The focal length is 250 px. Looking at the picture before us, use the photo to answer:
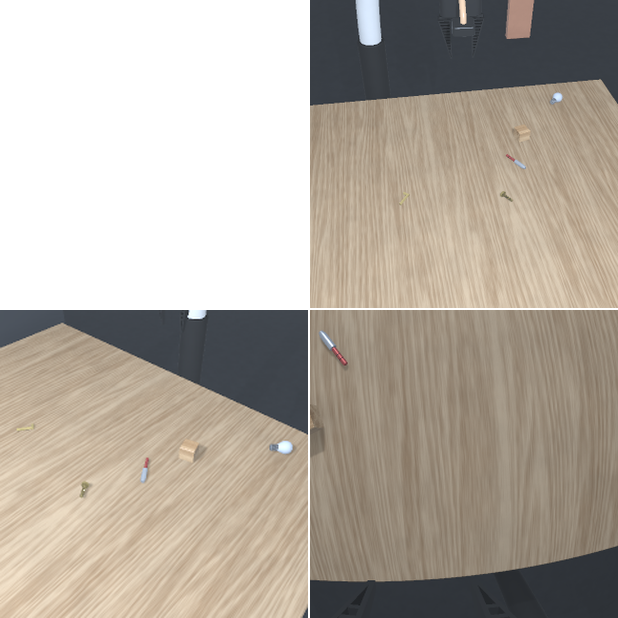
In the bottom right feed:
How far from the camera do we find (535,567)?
4.330ft

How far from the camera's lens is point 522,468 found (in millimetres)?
311

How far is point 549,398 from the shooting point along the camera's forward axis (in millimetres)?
304

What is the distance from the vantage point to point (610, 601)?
1458 millimetres

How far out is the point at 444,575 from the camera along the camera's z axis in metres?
0.316

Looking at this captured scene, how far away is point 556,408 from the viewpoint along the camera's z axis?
307 mm

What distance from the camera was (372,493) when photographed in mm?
291

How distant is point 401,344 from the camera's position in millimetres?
273

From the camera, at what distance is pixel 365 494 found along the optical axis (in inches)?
11.42
